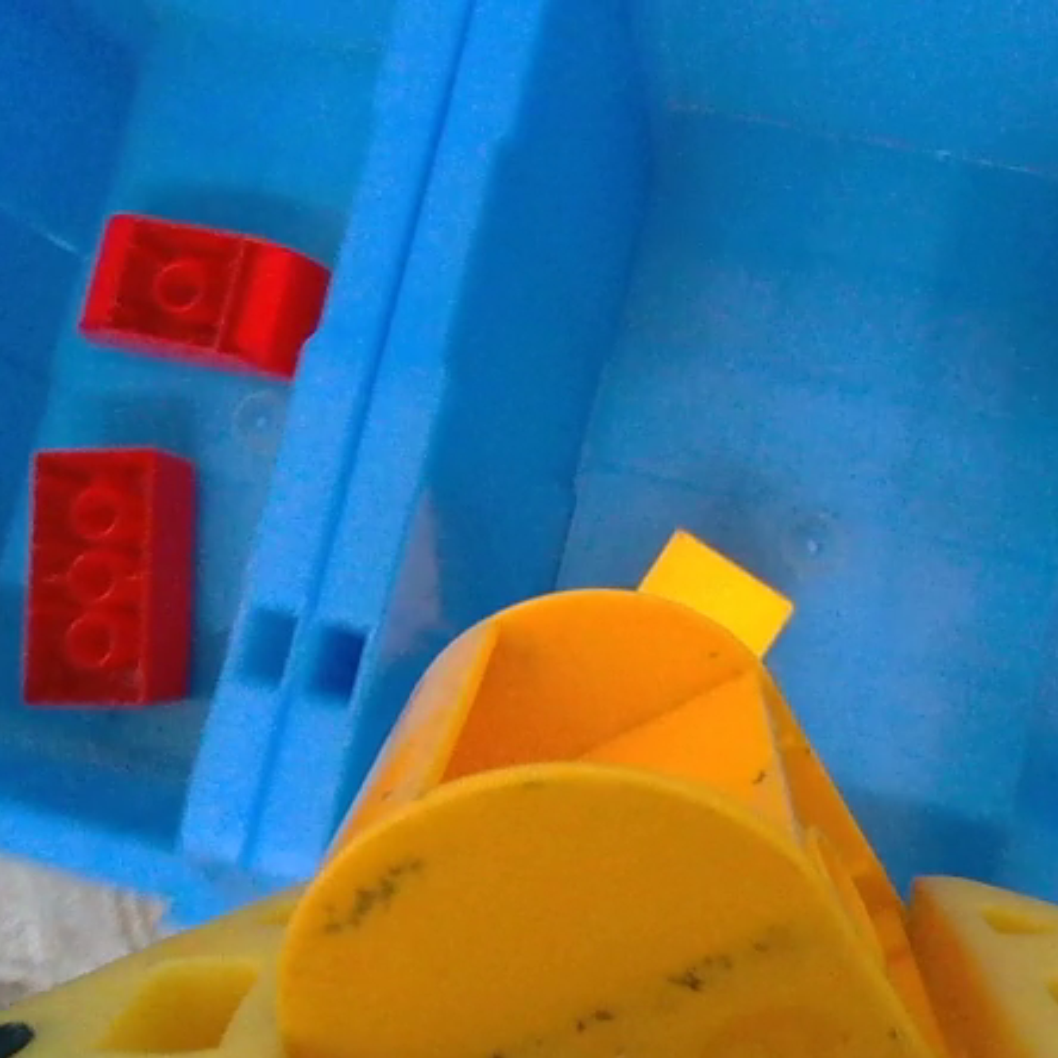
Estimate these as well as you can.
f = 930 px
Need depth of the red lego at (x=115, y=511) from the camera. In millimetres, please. 240 mm
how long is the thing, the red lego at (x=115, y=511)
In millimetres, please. 64 mm
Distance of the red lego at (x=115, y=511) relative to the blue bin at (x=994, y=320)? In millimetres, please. 235 mm
